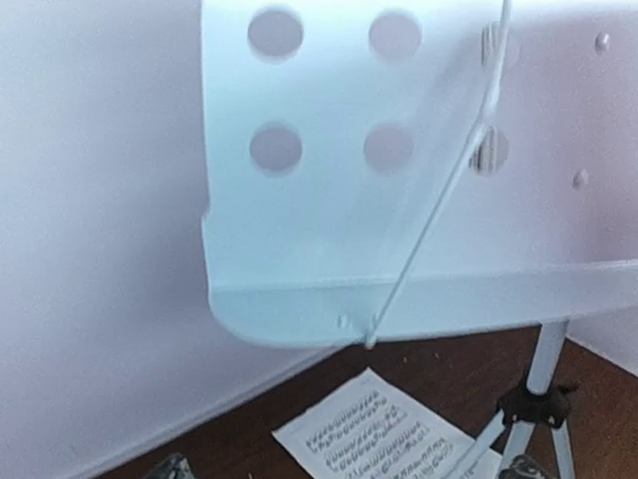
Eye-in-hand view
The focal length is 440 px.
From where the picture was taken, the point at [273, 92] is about 0.16 meters away.
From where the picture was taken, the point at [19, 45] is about 0.38 meters away.
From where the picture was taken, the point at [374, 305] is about 0.18 meters away.
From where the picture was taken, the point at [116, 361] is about 0.57 meters away.
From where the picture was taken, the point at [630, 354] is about 0.66 meters away.
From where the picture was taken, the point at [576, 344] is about 0.72 meters away.
